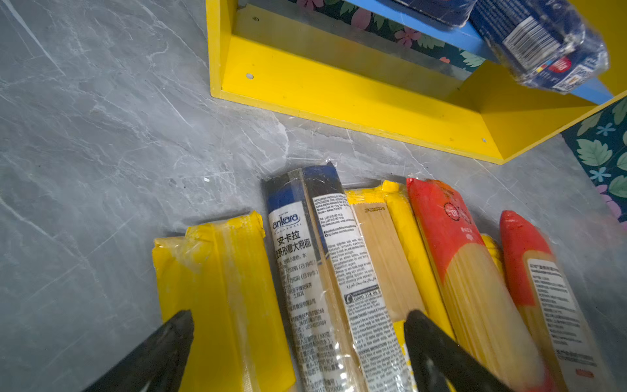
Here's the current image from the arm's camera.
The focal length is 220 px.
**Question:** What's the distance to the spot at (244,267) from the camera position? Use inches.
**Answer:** Close to 6.8 in.

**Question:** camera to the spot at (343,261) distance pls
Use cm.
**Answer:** Around 18.5 cm.

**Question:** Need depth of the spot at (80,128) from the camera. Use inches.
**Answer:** 8.2 in from the camera.

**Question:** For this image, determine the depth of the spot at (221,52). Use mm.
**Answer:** About 233 mm from the camera.

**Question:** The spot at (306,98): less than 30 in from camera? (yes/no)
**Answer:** yes

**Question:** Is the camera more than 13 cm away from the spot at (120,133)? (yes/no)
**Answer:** yes

